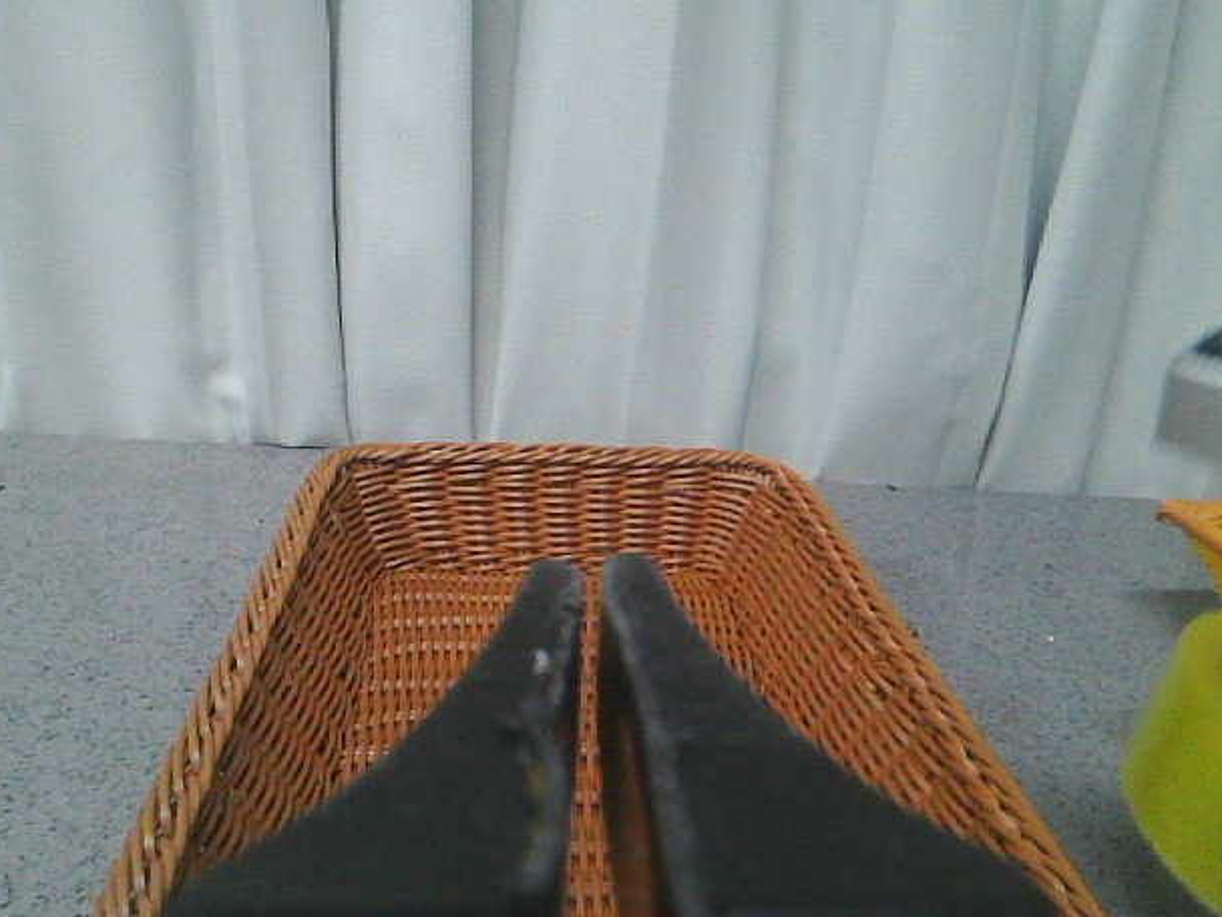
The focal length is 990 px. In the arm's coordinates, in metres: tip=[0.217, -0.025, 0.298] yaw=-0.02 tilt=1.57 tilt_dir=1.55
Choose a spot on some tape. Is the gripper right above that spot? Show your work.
Tape: at (1188, 777)
Where the gripper would land: below the image
Error right in the image ≈ 0.191 m
Error up in the image ≈ 0.135 m
Image right, in the arm's axes = (cos(yaw), sin(yaw)) = (cos(-0.02), sin(-0.02)) = (1.000, -0.020)
Image up, in the arm's axes = (-sin(yaw), cos(yaw)) = (0.020, 1.000)
Move = error right × image right + error up × image up = 0.191 × (1.000, -0.020) + 0.135 × (0.020, 1.000) = (0.194, 0.131) m
Goal = tip + move = (0.217, -0.025) + (0.194, 0.131) = (0.411, 0.106) m
Length of the move = √(0.194² + 0.131²) = 0.234 m
Lined up (within 0.02 m)? 0.234 ≥ 0.02, so no
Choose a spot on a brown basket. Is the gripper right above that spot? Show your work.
Brown basket: at (449, 558)
Where the gripper would land: below the image
Error right in the image ≈ -0.044 m
Error up in the image ≈ 0.341 m
Image right, in the arm's axes = (cos(yaw), sin(yaw)) = (cos(-0.02), sin(-0.02)) = (1.000, -0.020)
Image up, in the arm's axes = (-sin(yaw), cos(yaw)) = (0.020, 1.000)
Move = error right × image right + error up × image up = -0.044 × (1.000, -0.020) + 0.341 × (0.020, 1.000) = (-0.037, 0.342) m
Goal = tip + move = (0.217, -0.025) + (-0.037, 0.342) = (0.180, 0.317) m
Length of the move = √((-0.037)² + 0.342²) = 0.344 m
Lined up (within 0.02 m)? 0.344 ≥ 0.02, so no
